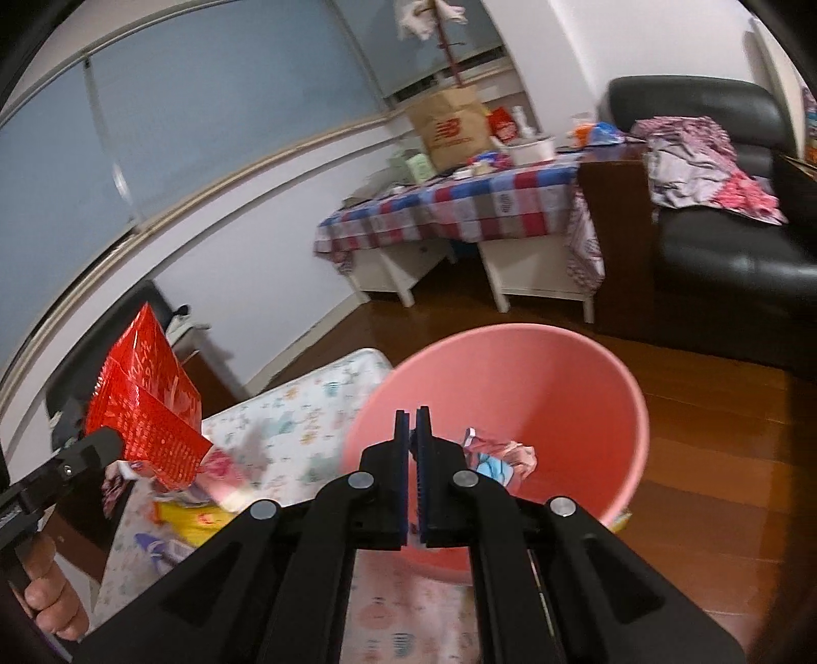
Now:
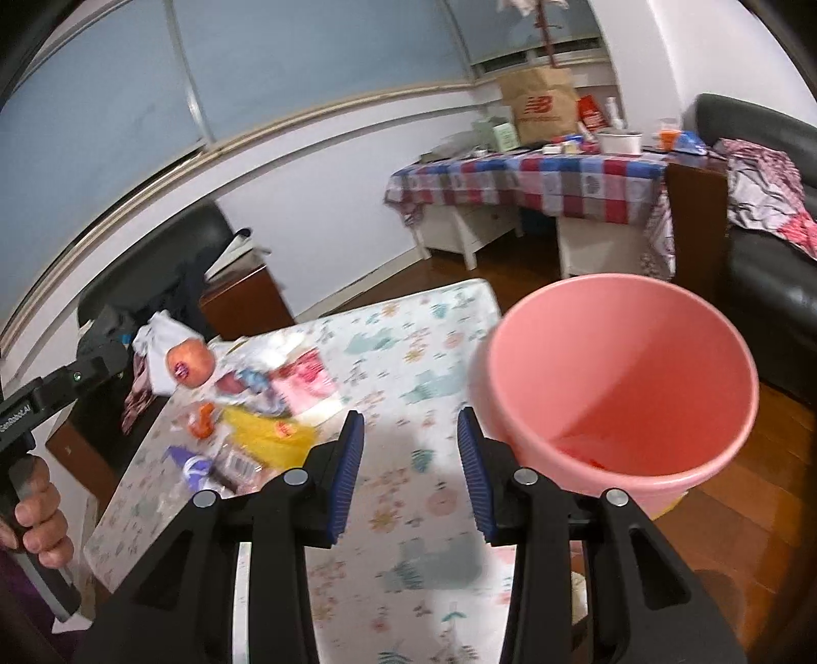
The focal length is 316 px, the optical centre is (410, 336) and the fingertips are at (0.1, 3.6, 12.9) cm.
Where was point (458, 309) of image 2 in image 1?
[346, 386]
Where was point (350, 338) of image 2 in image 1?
[261, 424]
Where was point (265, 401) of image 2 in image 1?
[190, 495]
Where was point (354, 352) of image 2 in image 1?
[264, 437]
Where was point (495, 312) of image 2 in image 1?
[377, 385]
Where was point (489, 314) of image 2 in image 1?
[371, 388]
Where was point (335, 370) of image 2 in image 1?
[250, 456]
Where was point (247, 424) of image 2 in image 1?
[177, 517]
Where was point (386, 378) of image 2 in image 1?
[287, 462]
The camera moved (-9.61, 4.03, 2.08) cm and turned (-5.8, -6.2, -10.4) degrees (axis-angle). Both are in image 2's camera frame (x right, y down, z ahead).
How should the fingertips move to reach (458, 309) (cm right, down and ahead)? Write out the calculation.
Match in image 1: (346, 386)
Lens distortion: small
Corrected for the turn = (346, 386) rotated by (5.8, 6.2, 10.4) degrees = (376, 344)
Disparity in x = 376 − 458 = -82 px
Pixels from centre = 376 − 410 = -34 px
Depth = (focal length × move right − pixels from centre × move ahead) / disparity = (316 × (-9.61) − (-34) × 2.08) / (-82) = (-3036.76 − (-70.72)) / (-82) = -2966.04 / (-82) = 36.2 cm
Right of the camera = (x − centre x) × depth / focal length = (458 − 410) × 36.2 / 316 = 5.5 cm
Down from the camera = (y − centre y) × depth / focal length = (309 − 336) × 36.2 / 316 = -3.1 cm
From the fingertips = (right, down, depth) − fingertips = (5.5, -3.1, 36.2) − (0.1, 3.6, 12.9) = (5.4, -6.7, 23.3) cm
Is that point where the fingertips would close? no
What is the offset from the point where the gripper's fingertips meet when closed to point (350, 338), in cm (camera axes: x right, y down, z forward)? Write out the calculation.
Match in image 1: (261, 424)
Lens distortion: too large to triangulate
Depth by eye ≈ 38.4 cm
Right of the camera = (x − centre x) × depth / focal length = (350 − 410) × 38.4 / 316 = -7.3 cm
Down from the camera = (y − centre y) × depth / focal length = (338 − 336) × 38.4 / 316 = 0.2 cm
From the fingertips = (right, down, depth) − fingertips = (-7.3, 0.2, 38.4) − (0.1, 3.6, 12.9) = (-7.4, -3.4, 25.5) cm
Is that point where the fingertips would close? no
